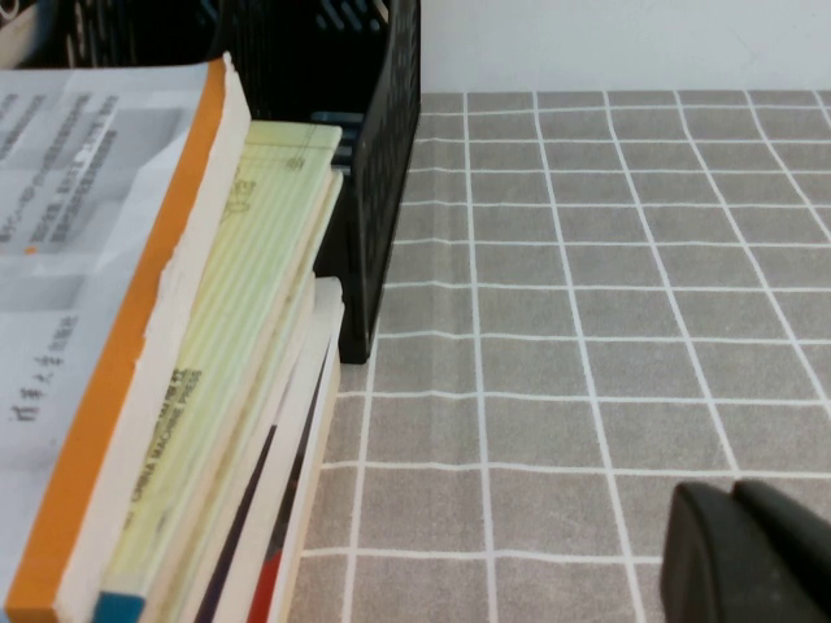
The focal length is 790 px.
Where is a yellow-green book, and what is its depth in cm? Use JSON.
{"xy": [283, 174], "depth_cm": 25.1}
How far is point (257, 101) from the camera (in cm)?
44.5
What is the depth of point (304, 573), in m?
0.28
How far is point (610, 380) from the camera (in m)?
0.36
